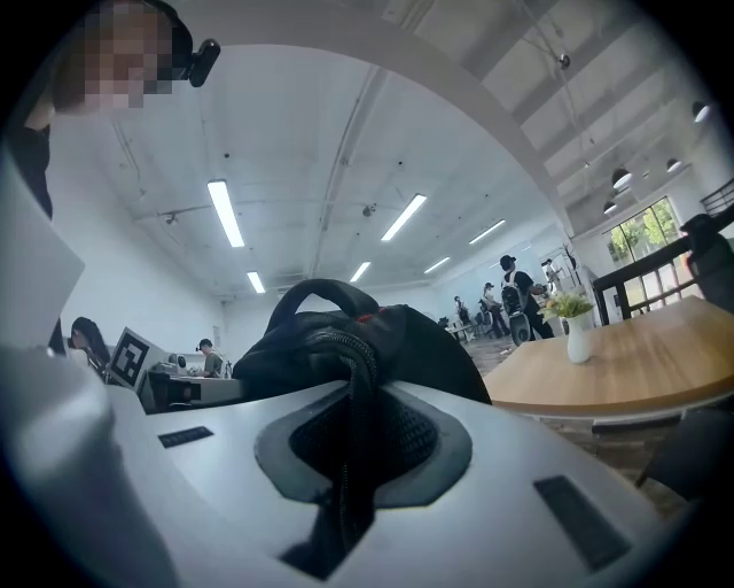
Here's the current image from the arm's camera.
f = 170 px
the surface at (251, 308) distance from viewpoint ... 481 cm.
distance camera to the surface at (426, 223) ... 456 cm.
the surface at (489, 194) depth value ... 370 cm.
